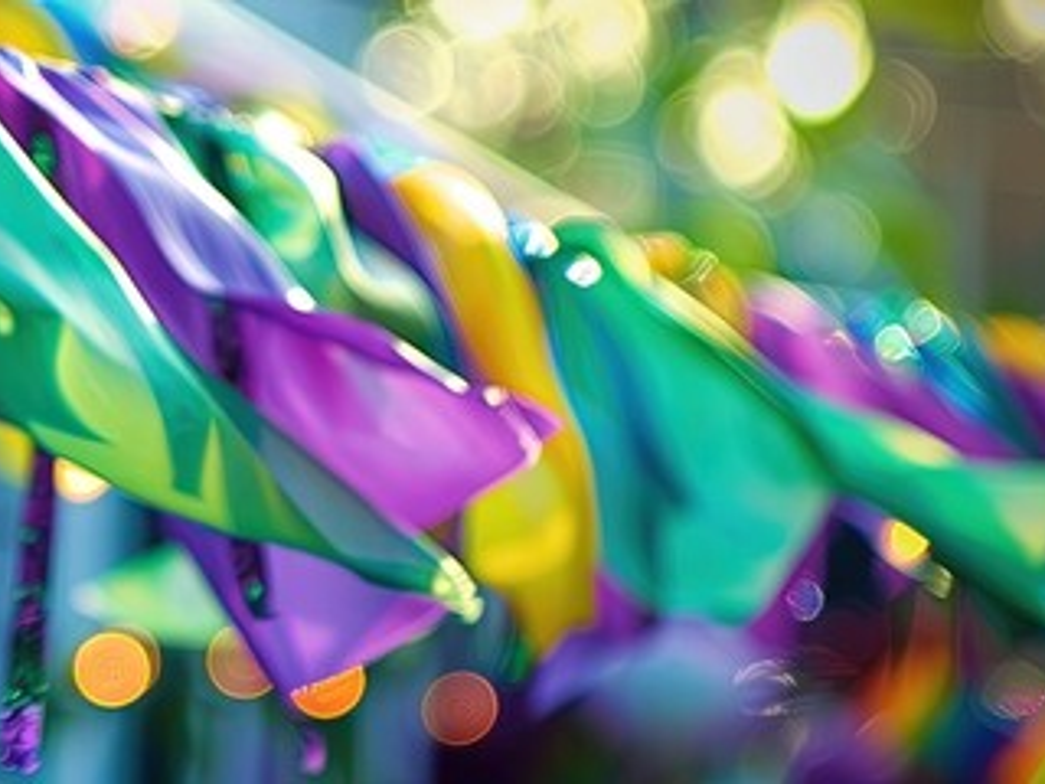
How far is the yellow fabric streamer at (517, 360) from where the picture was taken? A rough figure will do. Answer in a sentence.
The camera sees the yellow fabric streamer at (517, 360) at a depth of 1.8 m.
